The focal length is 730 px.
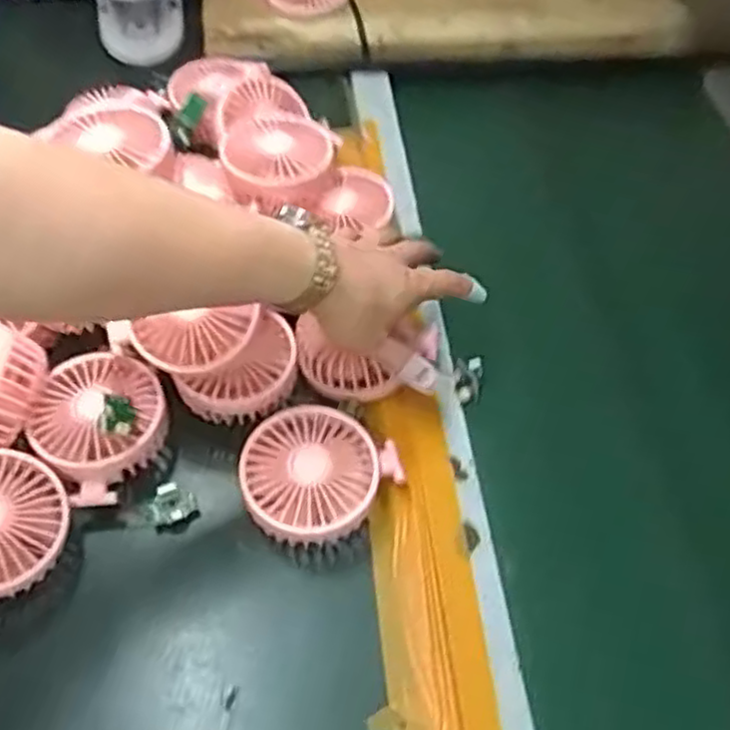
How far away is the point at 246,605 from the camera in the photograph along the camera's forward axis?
0.502m

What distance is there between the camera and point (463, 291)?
0.517 meters

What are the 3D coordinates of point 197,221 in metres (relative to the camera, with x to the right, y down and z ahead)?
(-0.081, -0.069, 0.355)

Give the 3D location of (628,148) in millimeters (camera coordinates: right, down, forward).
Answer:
(281, -231, 780)

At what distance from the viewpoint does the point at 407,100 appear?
0.791 metres

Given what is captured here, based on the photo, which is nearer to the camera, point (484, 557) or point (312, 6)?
point (484, 557)

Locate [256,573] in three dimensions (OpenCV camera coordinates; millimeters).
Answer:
(-75, 145, 509)

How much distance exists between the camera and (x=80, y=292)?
31.6 cm

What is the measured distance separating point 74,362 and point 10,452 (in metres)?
0.075

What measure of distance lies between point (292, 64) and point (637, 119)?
36.9 centimetres

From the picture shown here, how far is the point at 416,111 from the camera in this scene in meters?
0.797

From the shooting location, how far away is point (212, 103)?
65.8 cm

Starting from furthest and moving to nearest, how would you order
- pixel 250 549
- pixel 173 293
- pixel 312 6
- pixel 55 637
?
pixel 312 6
pixel 250 549
pixel 55 637
pixel 173 293

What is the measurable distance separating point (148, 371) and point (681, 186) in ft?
1.891

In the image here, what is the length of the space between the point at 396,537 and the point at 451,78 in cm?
51.4

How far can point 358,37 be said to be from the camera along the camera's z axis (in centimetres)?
74.8

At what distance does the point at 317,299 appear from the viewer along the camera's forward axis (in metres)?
0.417

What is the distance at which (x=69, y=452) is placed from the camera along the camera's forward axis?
470 millimetres

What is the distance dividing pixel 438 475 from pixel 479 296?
131 mm

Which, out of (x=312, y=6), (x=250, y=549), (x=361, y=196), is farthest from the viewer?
(x=312, y=6)

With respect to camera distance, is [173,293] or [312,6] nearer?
[173,293]

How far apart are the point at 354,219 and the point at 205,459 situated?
0.725 feet
